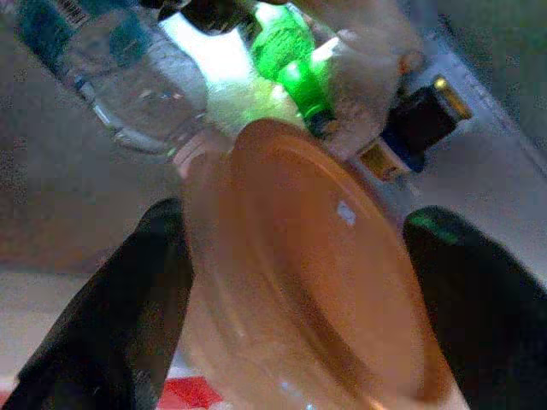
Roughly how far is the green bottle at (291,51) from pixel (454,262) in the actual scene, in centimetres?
29.4 cm.

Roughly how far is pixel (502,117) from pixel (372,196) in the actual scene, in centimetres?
33.1 cm.

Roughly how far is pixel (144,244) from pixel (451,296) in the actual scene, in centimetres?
6.9 cm.

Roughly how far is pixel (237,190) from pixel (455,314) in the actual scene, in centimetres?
6.1 cm.

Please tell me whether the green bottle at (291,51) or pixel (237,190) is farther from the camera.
The green bottle at (291,51).

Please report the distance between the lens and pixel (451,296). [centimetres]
7.7 cm.

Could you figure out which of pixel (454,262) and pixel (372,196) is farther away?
Pixel (372,196).

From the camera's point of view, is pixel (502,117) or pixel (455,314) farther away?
Pixel (502,117).

